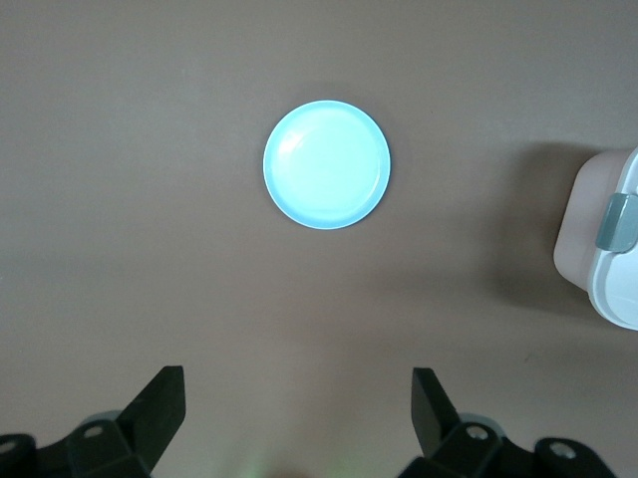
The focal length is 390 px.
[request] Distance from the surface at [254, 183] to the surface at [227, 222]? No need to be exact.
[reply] 8 cm
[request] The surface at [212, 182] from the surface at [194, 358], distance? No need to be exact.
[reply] 30 cm
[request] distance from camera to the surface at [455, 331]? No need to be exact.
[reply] 62 cm
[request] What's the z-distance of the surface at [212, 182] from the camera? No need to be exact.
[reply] 60 cm
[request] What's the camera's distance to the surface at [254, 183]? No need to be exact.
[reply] 59 cm
